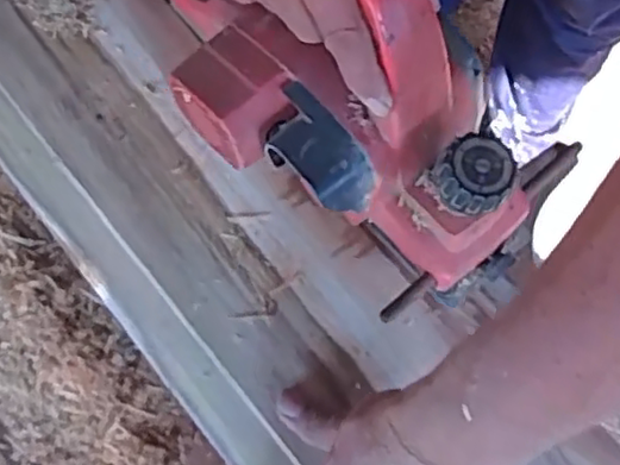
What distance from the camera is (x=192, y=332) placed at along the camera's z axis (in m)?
0.46

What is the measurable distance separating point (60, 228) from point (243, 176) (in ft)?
0.39

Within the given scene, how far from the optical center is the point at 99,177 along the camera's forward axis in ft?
1.57

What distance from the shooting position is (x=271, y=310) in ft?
1.53

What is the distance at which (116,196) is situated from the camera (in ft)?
1.56

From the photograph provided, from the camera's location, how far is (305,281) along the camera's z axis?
0.47 metres

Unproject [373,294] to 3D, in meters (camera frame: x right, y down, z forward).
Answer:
(0.039, 0.037, 0.473)

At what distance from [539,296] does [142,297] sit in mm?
262

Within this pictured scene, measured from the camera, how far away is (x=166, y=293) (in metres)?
0.46

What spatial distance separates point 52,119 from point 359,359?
24.5 centimetres

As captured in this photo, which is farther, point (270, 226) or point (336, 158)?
point (270, 226)

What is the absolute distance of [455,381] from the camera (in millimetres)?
312

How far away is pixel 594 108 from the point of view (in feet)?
3.90

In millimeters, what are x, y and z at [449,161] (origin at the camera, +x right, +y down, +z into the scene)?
(72, -38, 396)

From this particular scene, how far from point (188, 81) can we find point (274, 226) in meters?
0.10

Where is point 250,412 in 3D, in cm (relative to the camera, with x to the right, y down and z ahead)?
(-3.4, 10.3, 45.3)

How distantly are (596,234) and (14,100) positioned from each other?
1.231 feet

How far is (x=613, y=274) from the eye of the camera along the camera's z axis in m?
0.25

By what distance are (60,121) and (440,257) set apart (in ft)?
0.83
